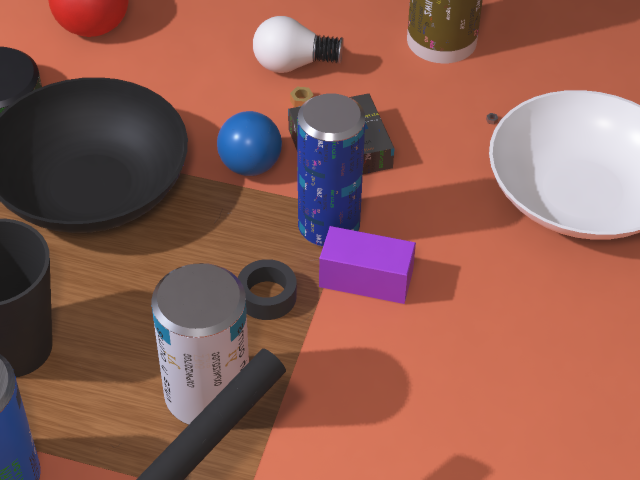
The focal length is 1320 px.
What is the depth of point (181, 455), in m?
0.83
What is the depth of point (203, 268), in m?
0.94
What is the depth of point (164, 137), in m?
1.17
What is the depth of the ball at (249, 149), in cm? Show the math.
True span ≈ 5.5 cm
Edge pixels: (249, 111), (249, 175)
Span in pixels = 175 − 111 = 64 px
Depth = focal length × true span / span in pixels = 1320 × 5.5 / 64 = 113.4 cm
